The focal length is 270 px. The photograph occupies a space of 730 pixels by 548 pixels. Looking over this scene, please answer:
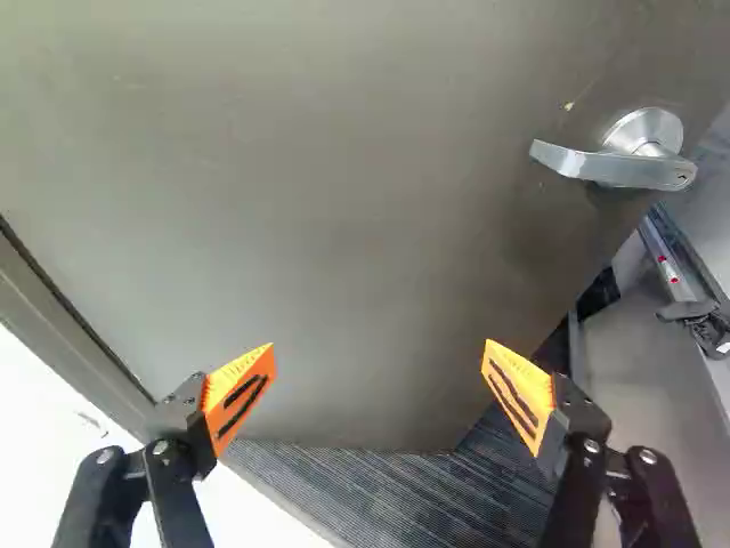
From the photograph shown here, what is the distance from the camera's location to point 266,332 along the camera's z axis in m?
0.543

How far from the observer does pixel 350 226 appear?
0.382 m

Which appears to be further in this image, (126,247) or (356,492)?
(356,492)

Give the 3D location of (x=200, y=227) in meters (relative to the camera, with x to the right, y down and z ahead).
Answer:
(-0.256, -0.084, 0.392)

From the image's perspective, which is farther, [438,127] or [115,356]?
[115,356]

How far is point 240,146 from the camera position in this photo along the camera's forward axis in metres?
0.319

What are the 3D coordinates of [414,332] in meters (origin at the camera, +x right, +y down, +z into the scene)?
(0.076, 0.093, 0.525)

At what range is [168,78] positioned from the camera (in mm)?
276

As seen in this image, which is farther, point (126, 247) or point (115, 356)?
point (115, 356)

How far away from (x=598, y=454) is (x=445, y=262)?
33.4cm

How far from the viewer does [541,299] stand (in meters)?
0.462

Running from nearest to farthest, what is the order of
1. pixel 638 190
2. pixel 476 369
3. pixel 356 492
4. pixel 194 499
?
pixel 194 499 < pixel 638 190 < pixel 476 369 < pixel 356 492

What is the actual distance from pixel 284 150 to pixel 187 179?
140mm

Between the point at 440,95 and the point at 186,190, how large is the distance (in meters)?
0.337

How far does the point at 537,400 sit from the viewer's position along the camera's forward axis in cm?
12.2

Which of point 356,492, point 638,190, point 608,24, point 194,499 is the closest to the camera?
point 194,499

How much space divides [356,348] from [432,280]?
232mm

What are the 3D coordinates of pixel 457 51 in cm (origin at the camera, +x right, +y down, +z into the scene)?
(8.0, -22.6, 25.8)

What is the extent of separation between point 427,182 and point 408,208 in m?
0.041

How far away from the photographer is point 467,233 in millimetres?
385

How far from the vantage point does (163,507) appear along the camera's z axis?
8.2cm

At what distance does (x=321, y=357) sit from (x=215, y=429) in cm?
48.7

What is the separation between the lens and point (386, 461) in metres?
0.935
